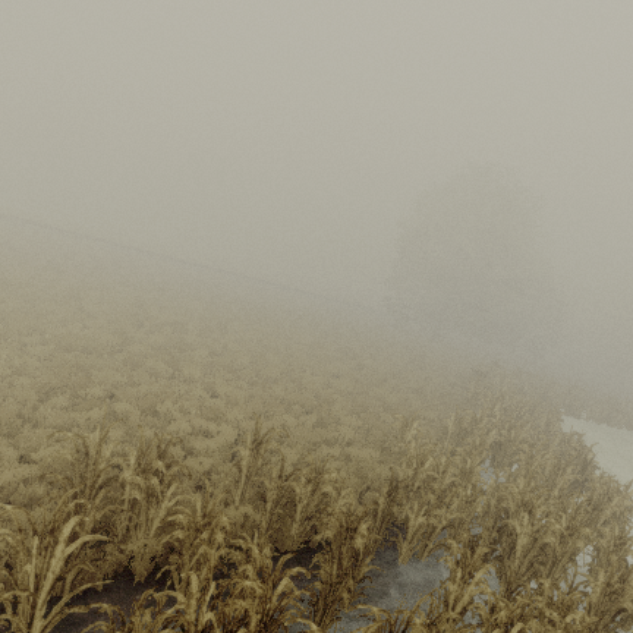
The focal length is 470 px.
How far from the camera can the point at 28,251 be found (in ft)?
98.0

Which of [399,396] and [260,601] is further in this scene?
[399,396]

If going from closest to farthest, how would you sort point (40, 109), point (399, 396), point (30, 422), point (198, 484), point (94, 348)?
1. point (198, 484)
2. point (30, 422)
3. point (94, 348)
4. point (399, 396)
5. point (40, 109)

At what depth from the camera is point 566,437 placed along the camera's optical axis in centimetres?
1665

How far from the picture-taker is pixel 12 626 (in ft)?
16.7

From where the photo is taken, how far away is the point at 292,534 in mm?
7518

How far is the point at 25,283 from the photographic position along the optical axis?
19995 mm

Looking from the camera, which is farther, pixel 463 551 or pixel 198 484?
pixel 198 484

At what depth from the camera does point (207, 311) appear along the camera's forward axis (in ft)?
86.4

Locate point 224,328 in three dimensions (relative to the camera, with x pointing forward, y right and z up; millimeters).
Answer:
(23240, -4220, -697)

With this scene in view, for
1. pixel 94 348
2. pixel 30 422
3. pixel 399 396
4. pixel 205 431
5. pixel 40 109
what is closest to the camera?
pixel 30 422

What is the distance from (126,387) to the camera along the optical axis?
12.9m

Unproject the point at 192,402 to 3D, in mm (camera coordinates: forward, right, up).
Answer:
(12590, -3138, -2285)

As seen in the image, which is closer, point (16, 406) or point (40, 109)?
point (16, 406)
